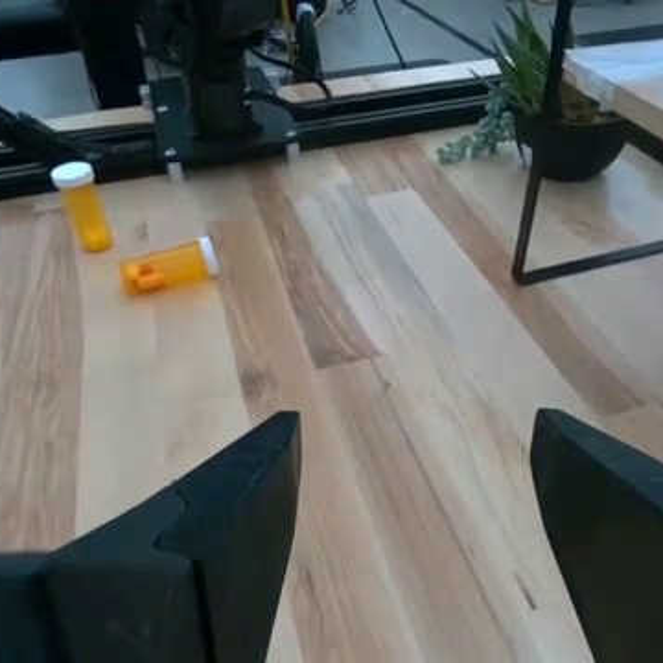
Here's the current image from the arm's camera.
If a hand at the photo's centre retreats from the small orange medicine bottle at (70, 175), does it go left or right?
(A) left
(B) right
B
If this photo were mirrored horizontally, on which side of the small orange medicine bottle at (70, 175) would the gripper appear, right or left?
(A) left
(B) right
A
